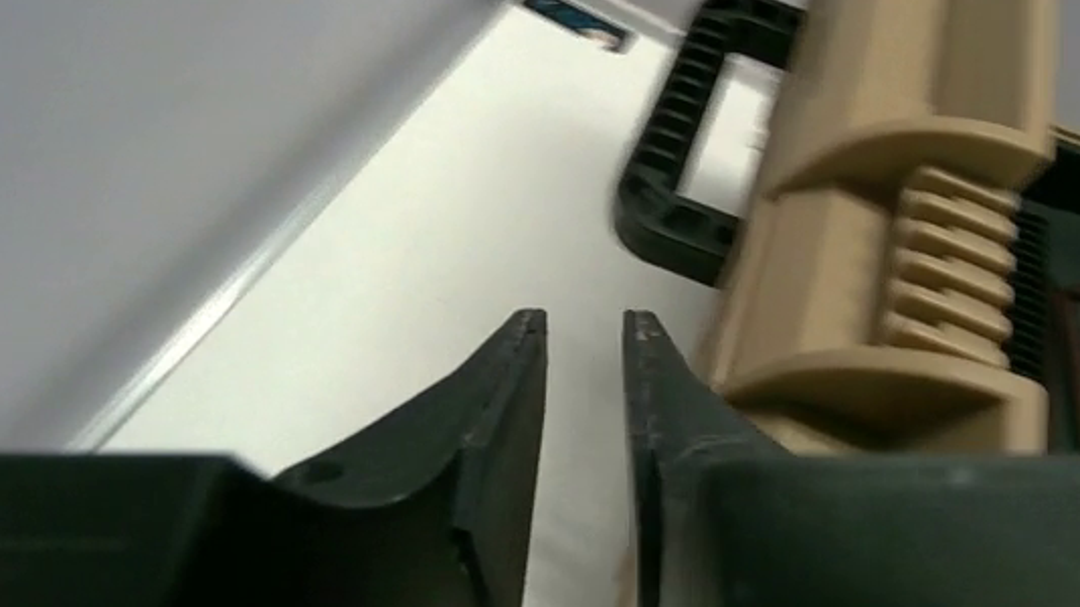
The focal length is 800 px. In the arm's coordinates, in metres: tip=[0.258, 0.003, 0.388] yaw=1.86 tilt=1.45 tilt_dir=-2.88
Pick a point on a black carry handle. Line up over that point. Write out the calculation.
Black carry handle: at (678, 150)
Where the gripper would land: (472, 605)
Error right in the picture ≈ 0.047 m
Error up in the picture ≈ 0.117 m
Picture right, in the arm's axes = (cos(yaw), sin(yaw)) = (cos(1.86), sin(1.86)) = (-0.285, 0.958)
Picture up, in the arm's axes = (-sin(yaw), cos(yaw)) = (-0.958, -0.285)
Move = error right · picture right + error up · picture up = 0.047 · (-0.285, 0.958) + 0.117 · (-0.958, -0.285) = (-0.125, 0.012) m
Target = tip + move = (0.258, 0.003) + (-0.125, 0.012) = (0.133, 0.015) m
Distance to move = √((-0.125)² + 0.012²) = 0.126 m
Lined up before moving (within 0.02 m)? 0.126 ≥ 0.02, so no
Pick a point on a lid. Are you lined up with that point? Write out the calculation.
Lid: at (931, 150)
Where the gripper would land: (472, 605)
Error right in the picture ≈ 0.064 m
Error up in the picture ≈ 0.032 m
Picture right, in the arm's axes = (cos(yaw), sin(yaw)) = (cos(1.86), sin(1.86)) = (-0.285, 0.958)
Picture up, in the arm's axes = (-sin(yaw), cos(yaw)) = (-0.958, -0.285)
Move = error right · picture right + error up · picture up = 0.064 · (-0.285, 0.958) + 0.032 · (-0.958, -0.285) = (-0.049, 0.052) m
Target = tip + move = (0.258, 0.003) + (-0.049, 0.052) = (0.209, 0.055) m
Distance to move = √((-0.049)² + 0.052²) = 0.071 m
Lined up (within 0.02 m)? 0.071 ≥ 0.02, so no
